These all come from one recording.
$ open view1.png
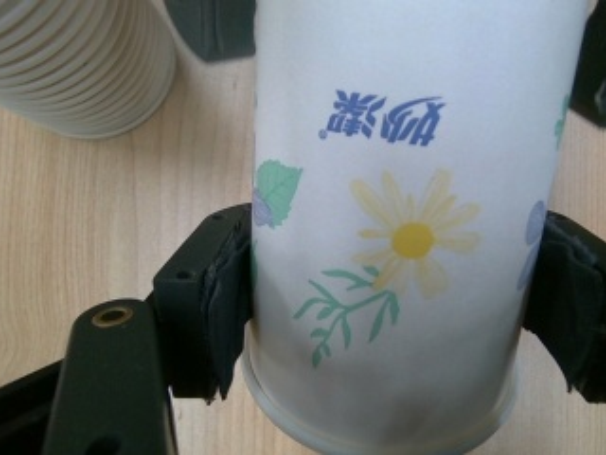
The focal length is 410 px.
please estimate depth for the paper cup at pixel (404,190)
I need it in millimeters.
53 millimetres
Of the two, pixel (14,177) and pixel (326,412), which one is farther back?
pixel (14,177)
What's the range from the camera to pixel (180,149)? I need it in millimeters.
190 millimetres
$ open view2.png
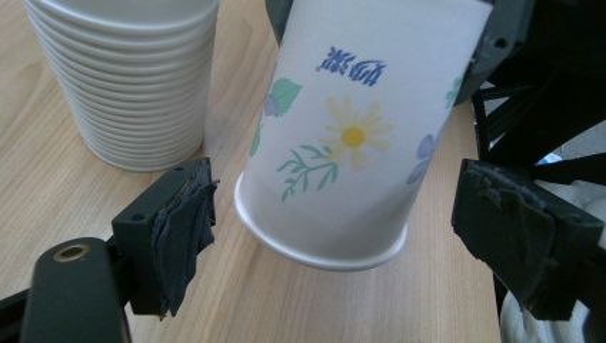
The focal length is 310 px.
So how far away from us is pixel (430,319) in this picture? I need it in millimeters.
200 millimetres
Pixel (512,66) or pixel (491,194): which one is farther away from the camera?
pixel (512,66)
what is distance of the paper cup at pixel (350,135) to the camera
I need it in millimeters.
81 millimetres
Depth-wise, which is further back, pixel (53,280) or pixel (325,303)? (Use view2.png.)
pixel (325,303)
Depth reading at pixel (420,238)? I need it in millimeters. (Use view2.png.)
229 millimetres
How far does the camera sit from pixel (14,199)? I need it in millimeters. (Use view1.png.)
191 millimetres
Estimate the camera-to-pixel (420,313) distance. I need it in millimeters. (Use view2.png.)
199 millimetres
